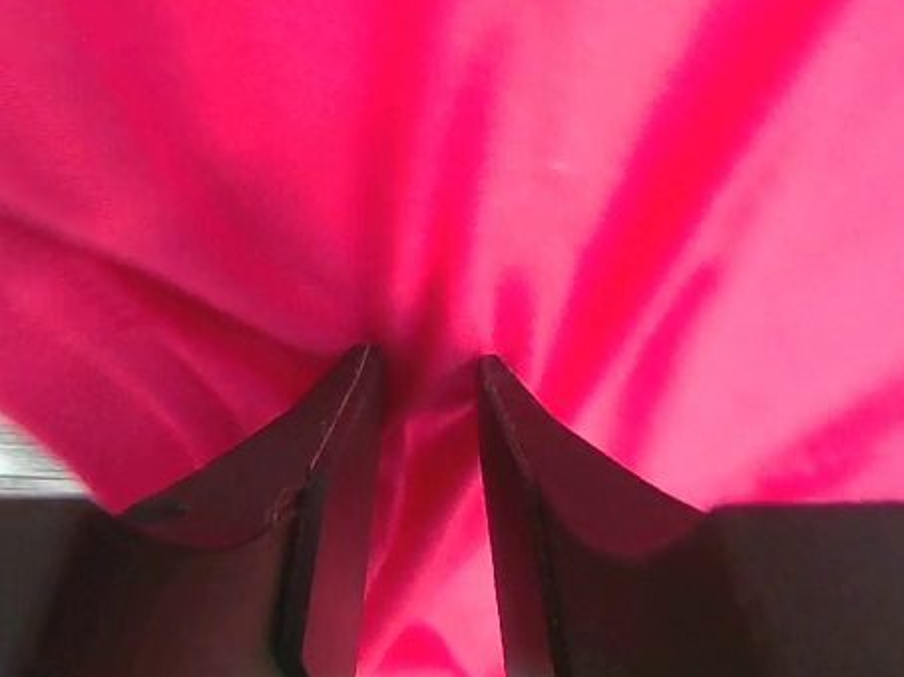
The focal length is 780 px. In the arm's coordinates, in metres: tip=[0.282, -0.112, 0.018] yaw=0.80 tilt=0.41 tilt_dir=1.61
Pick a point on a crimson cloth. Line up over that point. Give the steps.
Crimson cloth: pixel (670, 96)
Where the gripper would land: (423, 366)
Gap right in the picture ≈ 0.042 m
Gap up in the picture ≈ 0.050 m
Picture right, in the arm's axes = (cos(yaw), sin(yaw)) = (cos(0.80), sin(0.80)) = (0.697, 0.717)
Picture up, in the arm's axes = (-sin(yaw), cos(yaw)) = (-0.717, 0.697)
Move = gap right * picture right + gap up * picture up = 0.042 * (0.697, 0.717) + 0.050 * (-0.717, 0.697) = (-0.007, 0.065) m
Target = tip + move = (0.282, -0.112) + (-0.007, 0.065) = (0.275, -0.047) m
Length of the move = sqrt((-0.007)^2 + 0.065^2) = 0.065 m
Lined up already (within 0.02 m)? 0.065 >= 0.02, so no
